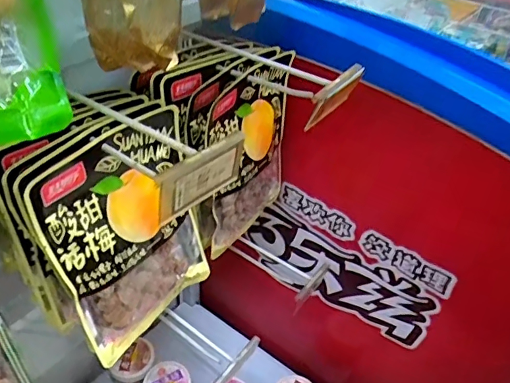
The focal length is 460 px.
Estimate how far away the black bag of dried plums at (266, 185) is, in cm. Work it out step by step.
Opposite edges: (248, 69), (236, 239)
True size ≈ 21.4 cm
Size in pixels = √((248 - 236)² + (239 - 69)²) = 170 px
Distance = focal length · true size / size in pixels = 460 · 21.4 / 170 = 57.9 cm
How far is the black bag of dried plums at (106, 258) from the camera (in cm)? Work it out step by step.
Opposite edges: (67, 155), (152, 323)
True size ≈ 18.8 cm
Size in pixels = √((152 - 67)² + (323 - 155)²) = 188 px
Distance = focal length · true size / size in pixels = 460 · 18.8 / 188 = 46.0 cm
